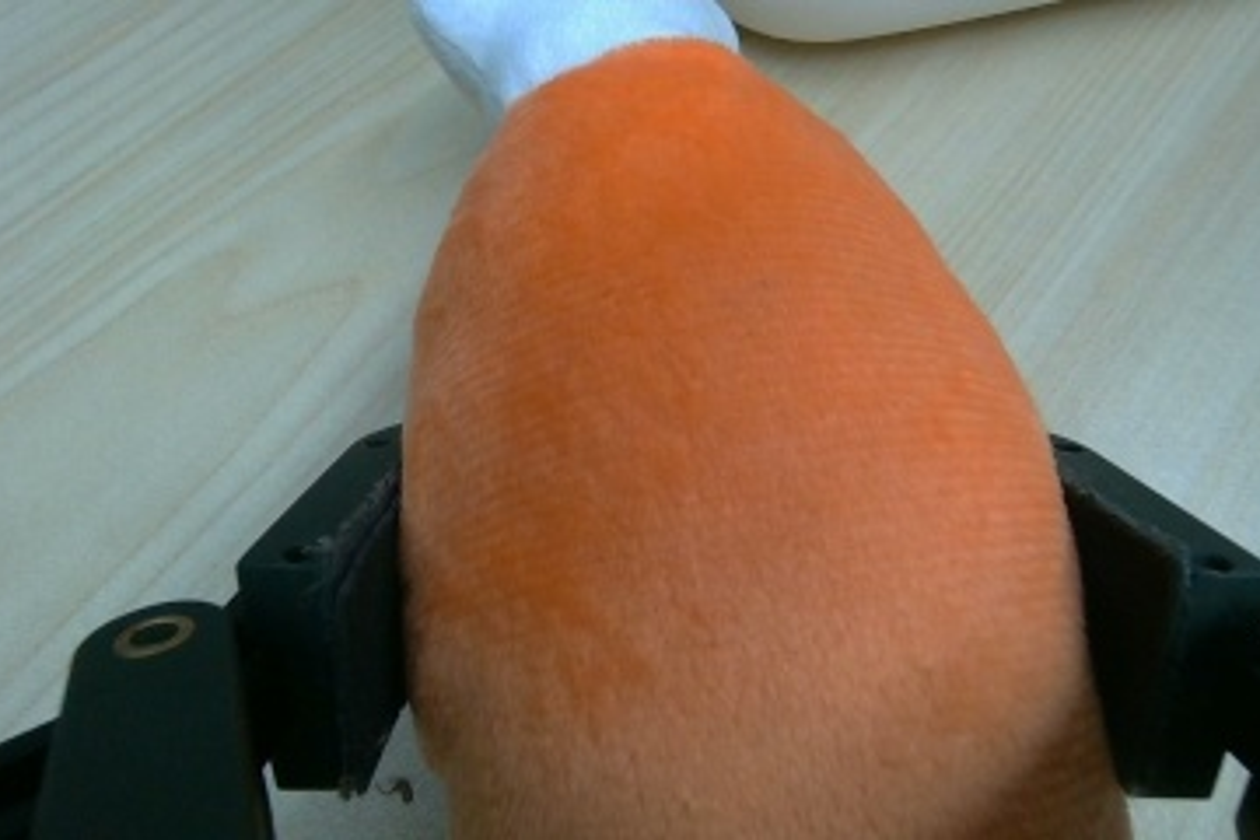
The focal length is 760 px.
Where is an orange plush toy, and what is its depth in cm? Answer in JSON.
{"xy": [750, 645], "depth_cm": 5.9}
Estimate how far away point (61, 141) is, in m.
0.145
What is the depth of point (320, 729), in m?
0.067
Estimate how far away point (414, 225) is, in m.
0.139
